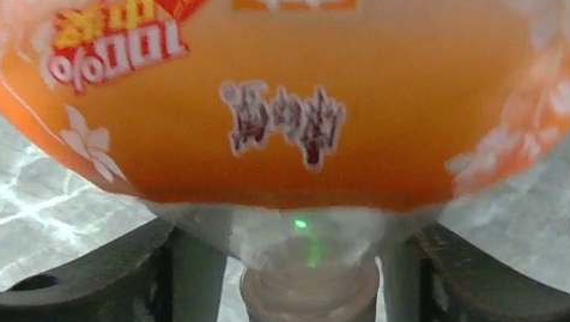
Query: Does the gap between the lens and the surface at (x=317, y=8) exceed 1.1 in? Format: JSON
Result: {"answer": true}
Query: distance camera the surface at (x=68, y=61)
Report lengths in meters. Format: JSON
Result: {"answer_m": 0.070}
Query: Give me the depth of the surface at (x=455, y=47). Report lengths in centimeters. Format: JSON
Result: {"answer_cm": 6.6}
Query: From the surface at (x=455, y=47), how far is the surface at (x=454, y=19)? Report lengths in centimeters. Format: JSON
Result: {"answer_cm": 0.4}
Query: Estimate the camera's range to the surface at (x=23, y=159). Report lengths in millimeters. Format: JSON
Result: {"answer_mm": 165}
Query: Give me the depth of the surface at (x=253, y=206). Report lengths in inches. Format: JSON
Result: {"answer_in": 3.2}
